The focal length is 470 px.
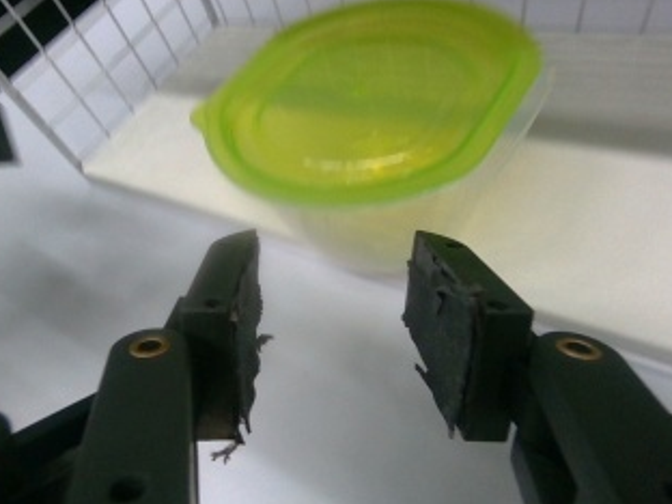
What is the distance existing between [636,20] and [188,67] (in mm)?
255

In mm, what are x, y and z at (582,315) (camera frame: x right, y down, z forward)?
(80, 21, 161)

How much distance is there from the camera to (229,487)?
0.16 metres

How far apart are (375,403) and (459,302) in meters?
0.10

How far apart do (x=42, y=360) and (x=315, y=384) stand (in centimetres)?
13.8

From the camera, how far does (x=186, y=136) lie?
0.872ft

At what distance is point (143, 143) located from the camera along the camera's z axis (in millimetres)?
273

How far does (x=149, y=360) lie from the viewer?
0.07 meters

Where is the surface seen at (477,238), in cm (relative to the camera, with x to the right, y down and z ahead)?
(5.3, -0.5, 18.5)

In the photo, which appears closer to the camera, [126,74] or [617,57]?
[617,57]

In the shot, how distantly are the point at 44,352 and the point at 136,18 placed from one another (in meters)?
0.33

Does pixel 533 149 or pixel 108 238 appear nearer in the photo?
pixel 533 149

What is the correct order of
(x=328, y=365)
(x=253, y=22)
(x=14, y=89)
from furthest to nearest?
(x=253, y=22)
(x=14, y=89)
(x=328, y=365)

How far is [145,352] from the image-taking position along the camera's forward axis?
70 mm

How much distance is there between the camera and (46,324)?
0.741 ft

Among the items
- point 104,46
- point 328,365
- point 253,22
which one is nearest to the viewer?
point 328,365

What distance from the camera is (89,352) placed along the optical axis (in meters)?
0.21

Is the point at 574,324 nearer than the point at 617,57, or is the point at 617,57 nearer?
the point at 574,324

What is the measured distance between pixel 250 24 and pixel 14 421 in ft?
0.93

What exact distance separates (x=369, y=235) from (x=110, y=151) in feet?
0.59

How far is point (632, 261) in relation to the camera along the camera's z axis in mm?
167

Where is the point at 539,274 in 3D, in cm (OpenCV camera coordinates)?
(7.1, 0.8, 17.2)

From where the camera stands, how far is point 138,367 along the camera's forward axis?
65mm
